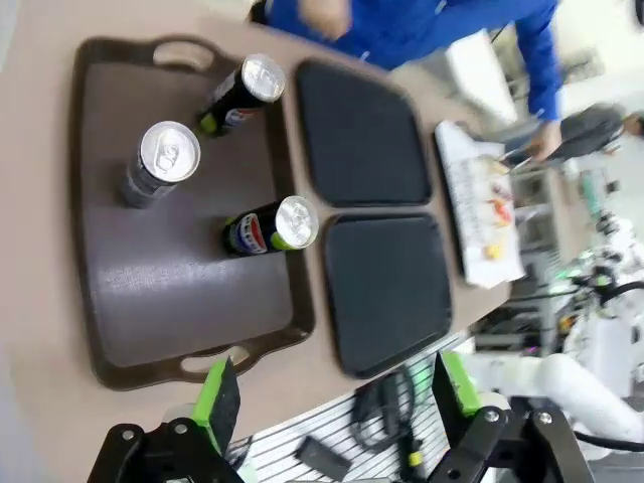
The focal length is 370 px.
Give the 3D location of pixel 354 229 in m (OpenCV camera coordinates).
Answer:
(0.053, -0.026, 0.577)

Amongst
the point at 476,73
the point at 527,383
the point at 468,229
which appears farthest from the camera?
the point at 476,73

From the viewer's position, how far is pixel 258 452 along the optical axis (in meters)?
0.577

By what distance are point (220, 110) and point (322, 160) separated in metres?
0.214

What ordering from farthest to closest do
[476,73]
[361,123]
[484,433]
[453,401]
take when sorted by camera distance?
[476,73] > [361,123] > [453,401] > [484,433]

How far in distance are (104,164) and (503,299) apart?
1.025m

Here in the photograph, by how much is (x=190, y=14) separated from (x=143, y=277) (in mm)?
367

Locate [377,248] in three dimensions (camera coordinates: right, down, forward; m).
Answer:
(0.095, 0.003, 0.608)

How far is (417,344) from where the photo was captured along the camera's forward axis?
2.124ft

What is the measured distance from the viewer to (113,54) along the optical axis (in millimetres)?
339

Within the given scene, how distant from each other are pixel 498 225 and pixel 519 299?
2.631 meters

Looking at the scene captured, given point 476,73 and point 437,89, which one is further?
point 476,73

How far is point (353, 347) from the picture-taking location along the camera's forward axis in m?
0.545

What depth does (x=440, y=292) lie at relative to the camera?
0.723 metres

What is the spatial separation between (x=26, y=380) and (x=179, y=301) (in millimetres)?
198

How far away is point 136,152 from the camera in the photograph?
0.894ft

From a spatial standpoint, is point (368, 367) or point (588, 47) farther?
point (588, 47)

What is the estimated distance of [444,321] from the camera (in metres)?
0.721

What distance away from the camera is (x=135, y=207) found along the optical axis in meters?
0.356

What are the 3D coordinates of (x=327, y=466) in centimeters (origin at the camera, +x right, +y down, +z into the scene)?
(1.2, 45.1, 65.6)

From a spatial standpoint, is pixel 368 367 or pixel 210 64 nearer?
pixel 210 64

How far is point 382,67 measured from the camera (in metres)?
0.708

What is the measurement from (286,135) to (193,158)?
231 mm
